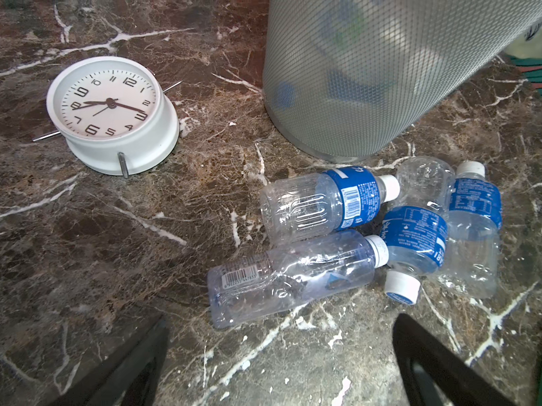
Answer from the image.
After turning this image a quarter turn clockwise, is the barcode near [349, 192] above or below the white clock?
Answer:
below
If a flashlight at the barcode were aimed straight at the white clock, which way across the photo would its beam point, left or right?
Answer:
left
